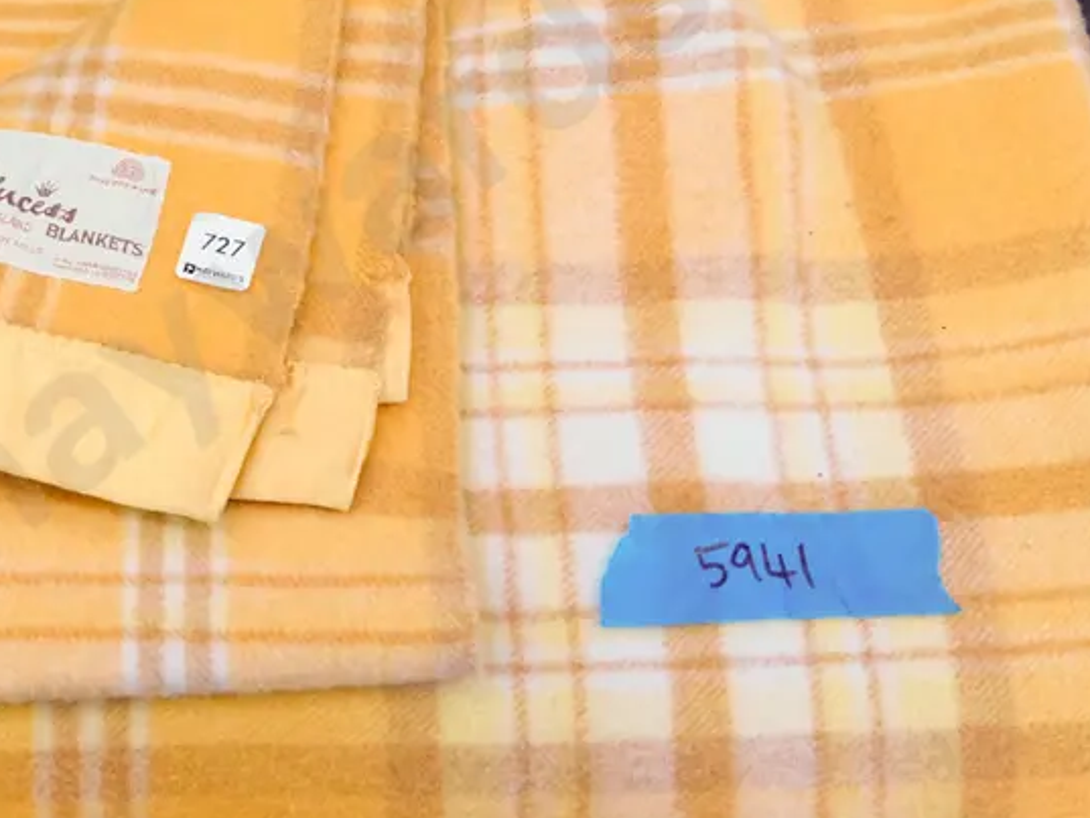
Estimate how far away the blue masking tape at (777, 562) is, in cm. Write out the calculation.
Opposite edges: (602, 573), (941, 564)
Actual span ≈ 14.2 cm
Apparent span = √((941 - 602)² + (573 - 564)²) = 339 px
Focal length ≈ 1680 px
Distance = focal length × actual span / apparent span = 1680 × 14.2 / 339 = 70.4 cm
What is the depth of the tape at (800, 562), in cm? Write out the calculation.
Opposite edges: (602, 573), (941, 564)
Actual span ≈ 14.2 cm
Apparent span = √((941 - 602)² + (573 - 564)²) = 339 px
Distance = focal length × actual span / apparent span = 1680 × 14.2 / 339 = 70.4 cm
